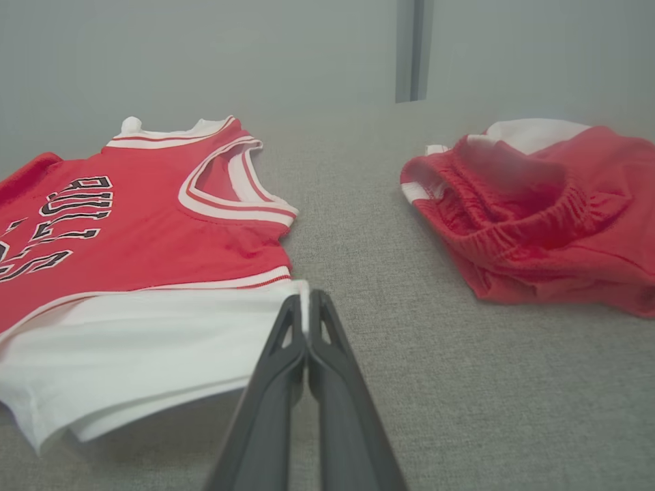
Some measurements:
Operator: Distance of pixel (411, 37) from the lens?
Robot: 62.0 cm
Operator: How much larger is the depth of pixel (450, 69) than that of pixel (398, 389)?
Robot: 50.6 cm
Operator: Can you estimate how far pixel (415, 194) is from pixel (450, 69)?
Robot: 56.2 cm
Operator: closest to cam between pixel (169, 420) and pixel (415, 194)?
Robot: pixel (169, 420)
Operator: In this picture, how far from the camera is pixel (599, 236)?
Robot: 15.9 cm
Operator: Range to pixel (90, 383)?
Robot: 11.1 cm
